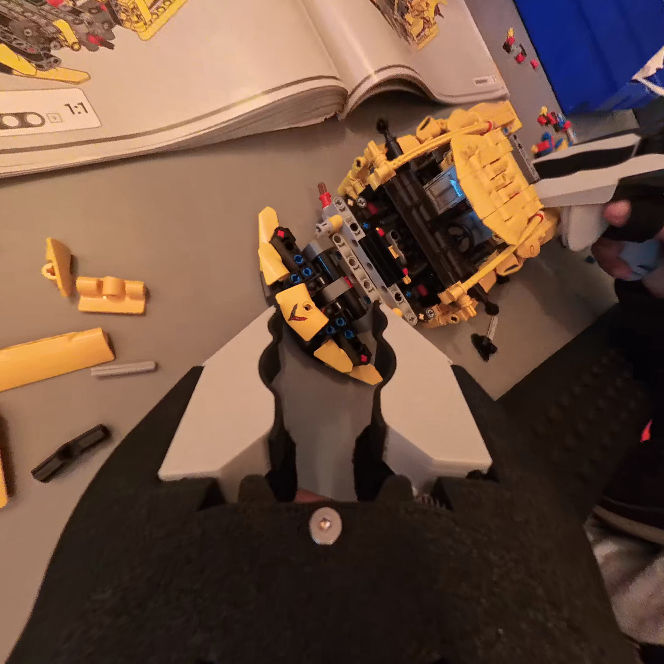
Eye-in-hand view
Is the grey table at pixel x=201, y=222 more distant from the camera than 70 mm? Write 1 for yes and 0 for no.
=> 1
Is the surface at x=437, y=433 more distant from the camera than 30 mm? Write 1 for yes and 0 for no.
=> 1
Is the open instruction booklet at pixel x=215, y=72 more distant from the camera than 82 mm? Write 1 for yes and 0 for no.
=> 1
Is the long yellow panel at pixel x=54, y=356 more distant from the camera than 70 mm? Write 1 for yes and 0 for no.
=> 1
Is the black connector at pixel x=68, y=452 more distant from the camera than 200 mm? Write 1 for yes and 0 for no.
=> 0
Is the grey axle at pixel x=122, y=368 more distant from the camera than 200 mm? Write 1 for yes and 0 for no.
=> 0
